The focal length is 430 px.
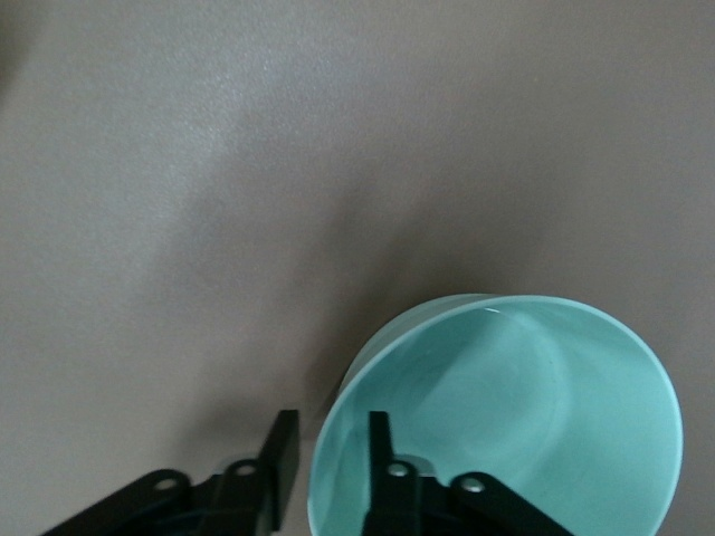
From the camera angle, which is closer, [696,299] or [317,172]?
[317,172]

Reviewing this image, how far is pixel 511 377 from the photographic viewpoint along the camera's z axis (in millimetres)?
177

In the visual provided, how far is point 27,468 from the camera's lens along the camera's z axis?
0.158 meters

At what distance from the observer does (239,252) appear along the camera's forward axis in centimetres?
15.1

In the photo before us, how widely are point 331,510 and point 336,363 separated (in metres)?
0.051

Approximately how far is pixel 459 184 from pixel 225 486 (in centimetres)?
12.0

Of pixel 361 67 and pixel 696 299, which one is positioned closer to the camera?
pixel 361 67

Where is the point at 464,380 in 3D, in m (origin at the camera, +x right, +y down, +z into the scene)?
(0.042, 0.043, 0.174)

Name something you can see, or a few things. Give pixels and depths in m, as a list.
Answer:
- bowl [504, 413]: 0.181 m

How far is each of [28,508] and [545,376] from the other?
20.6 centimetres

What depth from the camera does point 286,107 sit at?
0.143m

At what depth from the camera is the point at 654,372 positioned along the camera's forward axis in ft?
0.447

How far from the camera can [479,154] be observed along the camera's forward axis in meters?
0.154

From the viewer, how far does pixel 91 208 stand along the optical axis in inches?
5.57

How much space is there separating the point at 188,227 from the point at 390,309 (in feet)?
0.253

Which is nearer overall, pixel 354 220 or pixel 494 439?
pixel 354 220

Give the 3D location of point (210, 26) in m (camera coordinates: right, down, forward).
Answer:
(-0.047, -0.077, 0.135)

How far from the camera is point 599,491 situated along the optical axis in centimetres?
16.7
